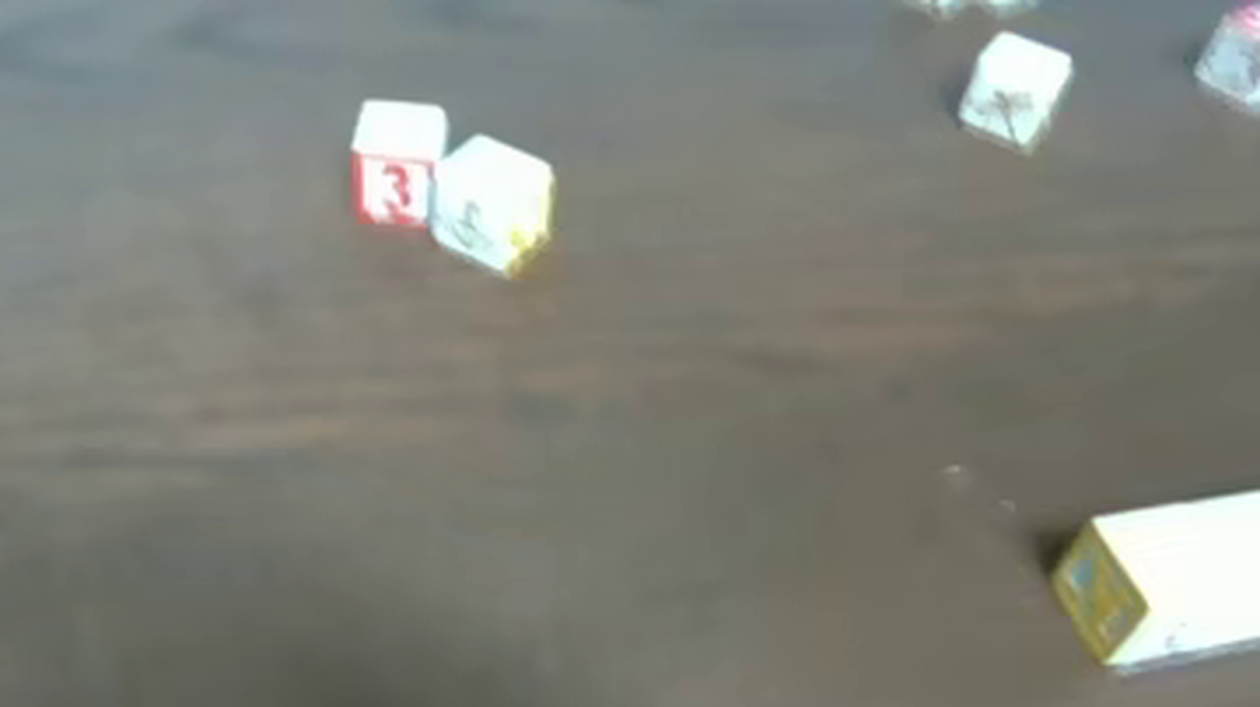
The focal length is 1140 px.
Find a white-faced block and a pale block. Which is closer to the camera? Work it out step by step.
White-faced block: at (1020, 78), depth ≈ 44.7 cm
Pale block: at (1223, 575), depth ≈ 28.9 cm
Depths: 28.9 < 44.7
Closer to the camera: pale block
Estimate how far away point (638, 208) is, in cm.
42.7
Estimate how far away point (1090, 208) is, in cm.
44.2
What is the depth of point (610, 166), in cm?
44.3
